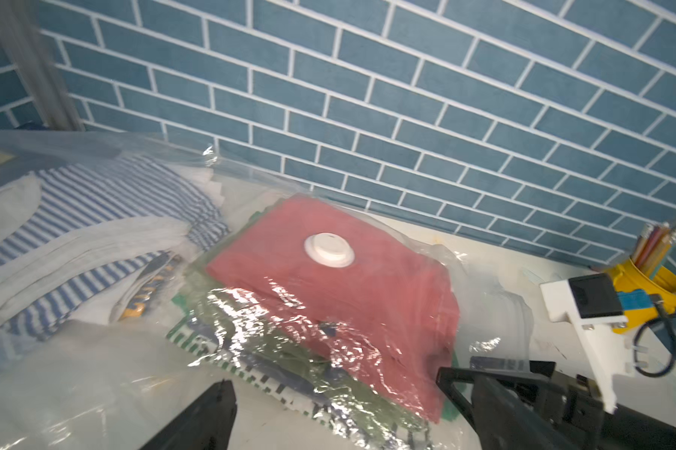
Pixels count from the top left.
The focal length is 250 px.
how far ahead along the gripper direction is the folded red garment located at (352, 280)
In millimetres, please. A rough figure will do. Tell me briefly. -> 150mm ahead.
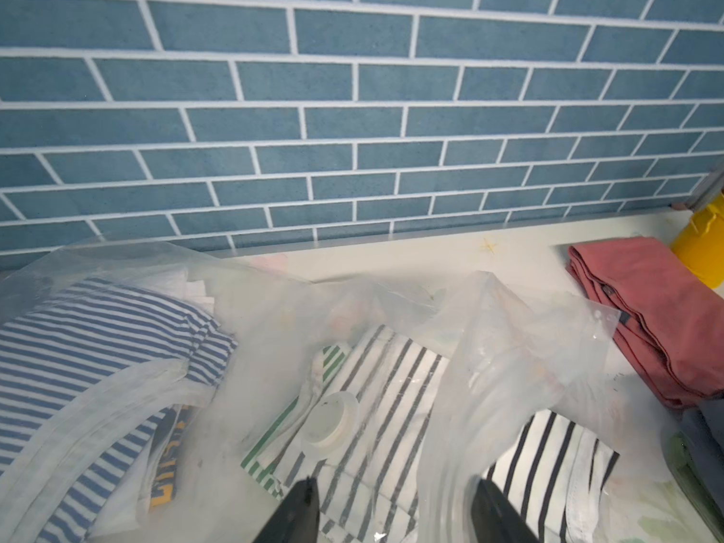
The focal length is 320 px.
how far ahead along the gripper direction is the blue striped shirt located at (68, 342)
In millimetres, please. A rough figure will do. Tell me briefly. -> 199mm ahead.
